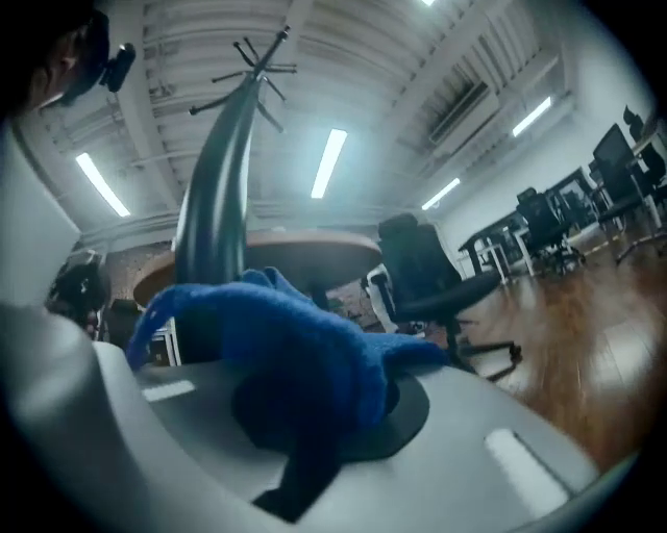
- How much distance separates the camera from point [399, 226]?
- Around 51.3 inches
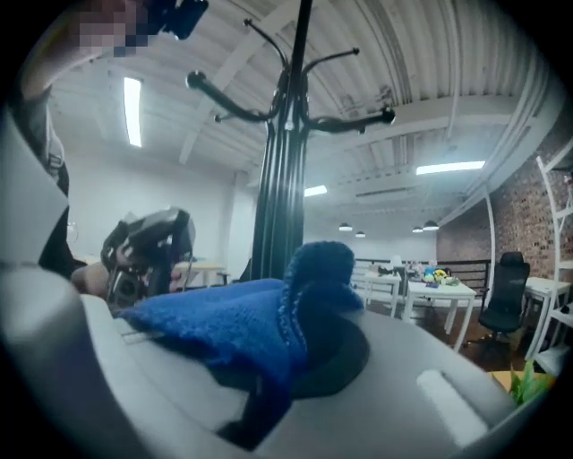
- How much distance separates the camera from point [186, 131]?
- Around 69.2 inches
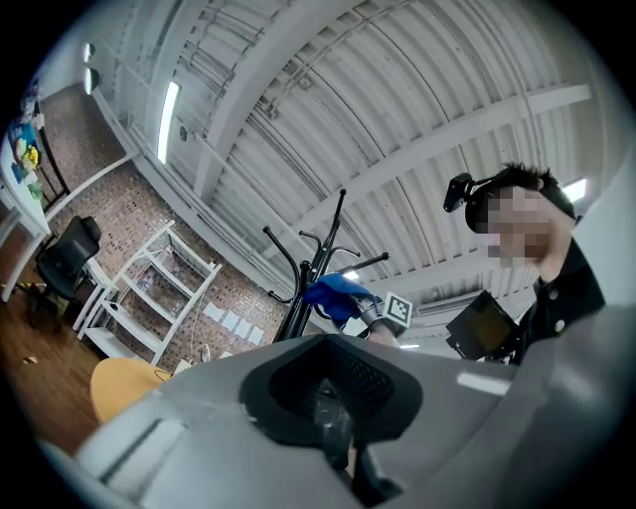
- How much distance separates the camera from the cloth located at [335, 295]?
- Around 13.4 inches
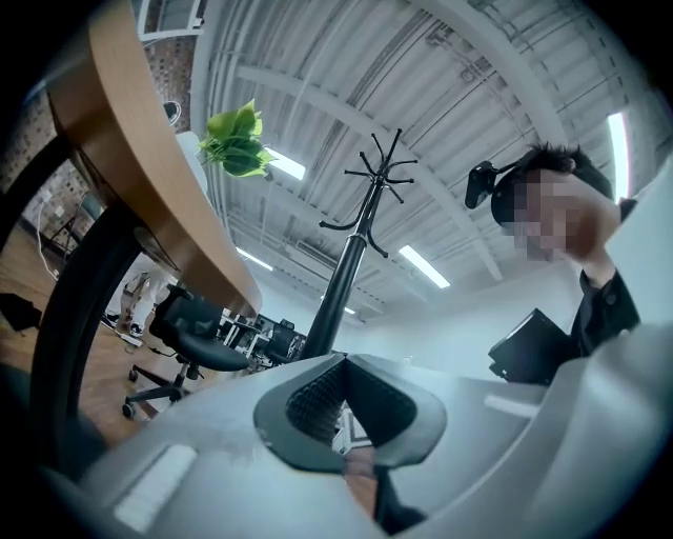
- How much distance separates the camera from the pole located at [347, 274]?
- Around 12.9 inches
